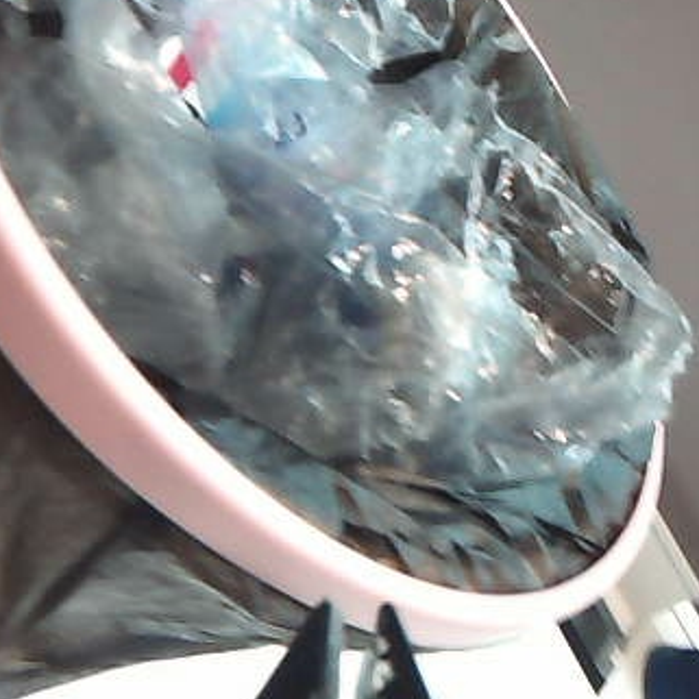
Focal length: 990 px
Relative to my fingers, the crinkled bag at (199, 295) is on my left.
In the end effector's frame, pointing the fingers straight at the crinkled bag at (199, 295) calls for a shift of 4.3 centimetres left and 3.4 centimetres down.
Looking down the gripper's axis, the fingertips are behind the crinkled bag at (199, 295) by 10.5 centimetres.
